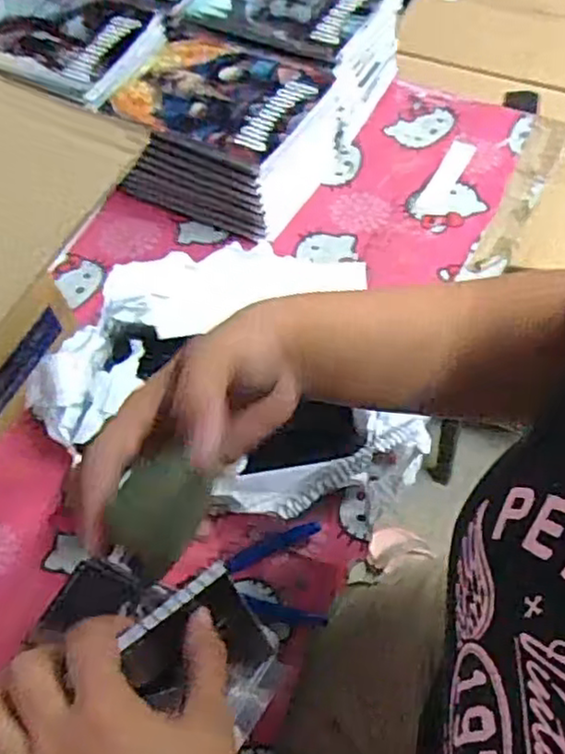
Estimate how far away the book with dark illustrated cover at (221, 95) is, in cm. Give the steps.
Edges: (106, 108), (336, 81)
Physical size ≈ 23.7 cm
Size in pixels = √((336 − 106)² + (108 − 81)²) = 232 px
Focal length ≈ 690 px
Depth = focal length × physical size ÷ size in pixels = 690 × 23.7 ÷ 232 = 70.5 cm
